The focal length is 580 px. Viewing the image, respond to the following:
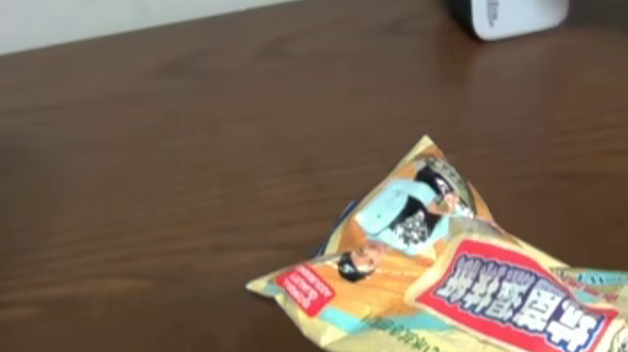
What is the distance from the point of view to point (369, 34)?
515 mm

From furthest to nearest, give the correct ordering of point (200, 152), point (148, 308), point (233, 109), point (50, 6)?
point (50, 6) > point (233, 109) > point (200, 152) > point (148, 308)

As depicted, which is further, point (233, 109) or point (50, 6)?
point (50, 6)

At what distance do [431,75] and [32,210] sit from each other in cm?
29.5

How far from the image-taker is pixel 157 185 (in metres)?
0.384

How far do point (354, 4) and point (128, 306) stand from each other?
37.9cm

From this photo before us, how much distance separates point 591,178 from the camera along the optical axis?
0.332 metres

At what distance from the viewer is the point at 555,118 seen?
38.4 centimetres

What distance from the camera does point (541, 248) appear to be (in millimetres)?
297

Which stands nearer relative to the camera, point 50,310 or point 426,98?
point 50,310

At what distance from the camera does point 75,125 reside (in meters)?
0.456

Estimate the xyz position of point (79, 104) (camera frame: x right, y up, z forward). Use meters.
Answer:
(-0.187, 0.058, 0.483)

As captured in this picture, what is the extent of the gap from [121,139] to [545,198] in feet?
0.969

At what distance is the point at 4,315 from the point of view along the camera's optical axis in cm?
31.4

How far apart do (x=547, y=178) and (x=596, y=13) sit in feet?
0.796

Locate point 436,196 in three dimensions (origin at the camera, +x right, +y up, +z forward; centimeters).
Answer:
(6.4, -1.1, 29.3)

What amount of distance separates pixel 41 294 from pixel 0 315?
21mm

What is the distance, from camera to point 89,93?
0.494 metres

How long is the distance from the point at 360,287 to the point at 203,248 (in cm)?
10.7

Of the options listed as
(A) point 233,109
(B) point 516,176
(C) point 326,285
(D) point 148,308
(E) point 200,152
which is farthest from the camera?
(A) point 233,109

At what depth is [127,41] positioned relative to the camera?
1.855ft

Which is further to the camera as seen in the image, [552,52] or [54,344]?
[552,52]

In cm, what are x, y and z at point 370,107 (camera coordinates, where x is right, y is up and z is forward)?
(4.3, 5.0, 42.4)
